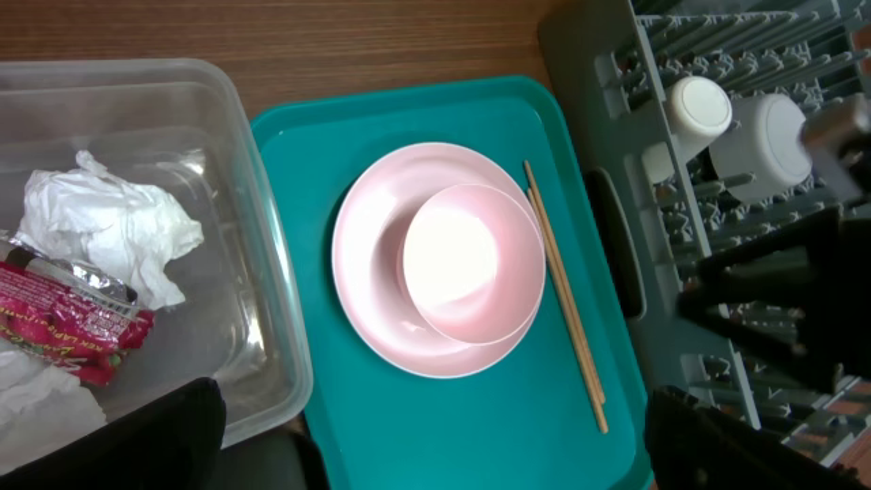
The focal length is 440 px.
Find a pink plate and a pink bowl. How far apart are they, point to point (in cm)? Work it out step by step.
Pink plate: pixel (425, 168), depth ~ 36.1 cm
Pink bowl: pixel (472, 251), depth ~ 37.5 cm
Offset in the image plane ~ 7.9 cm
Depth offset = 37.5 - 36.1 = 1.4 cm
Distance = sqrt(offset in the image plane**2 + depth offset**2) = sqrt(7.9**2 + 1.4**2) = 8.0 cm
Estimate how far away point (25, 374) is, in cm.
23.4
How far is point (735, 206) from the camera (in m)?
0.510
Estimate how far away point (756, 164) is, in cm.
43.4
